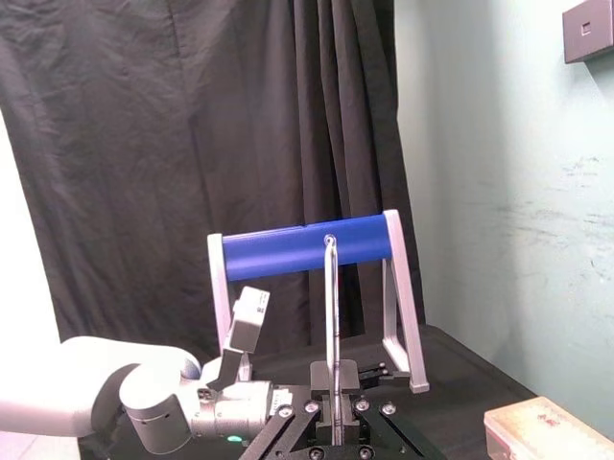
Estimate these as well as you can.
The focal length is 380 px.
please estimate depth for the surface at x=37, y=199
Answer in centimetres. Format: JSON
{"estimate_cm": 135.3}
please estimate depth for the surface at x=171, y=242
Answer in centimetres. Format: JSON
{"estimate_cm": 130.8}
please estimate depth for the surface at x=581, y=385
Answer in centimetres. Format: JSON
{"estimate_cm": 78.5}
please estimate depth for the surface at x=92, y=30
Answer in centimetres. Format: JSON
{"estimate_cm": 123.7}
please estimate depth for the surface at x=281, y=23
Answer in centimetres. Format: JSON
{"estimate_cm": 111.4}
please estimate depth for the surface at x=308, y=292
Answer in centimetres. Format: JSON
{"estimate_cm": 117.0}
